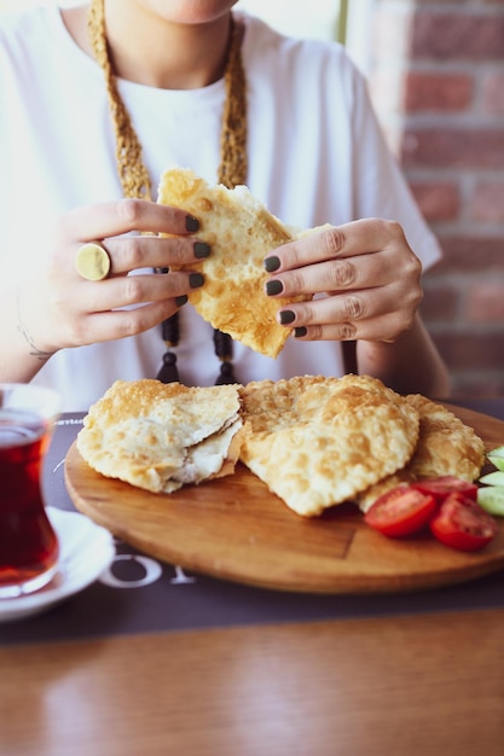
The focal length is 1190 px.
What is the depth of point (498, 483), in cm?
81.5
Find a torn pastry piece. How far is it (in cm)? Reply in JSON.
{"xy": [233, 260], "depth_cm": 89.4}
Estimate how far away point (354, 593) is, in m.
0.713
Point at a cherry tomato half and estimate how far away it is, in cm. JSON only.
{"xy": [400, 511], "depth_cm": 73.6}
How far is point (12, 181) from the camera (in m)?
1.160
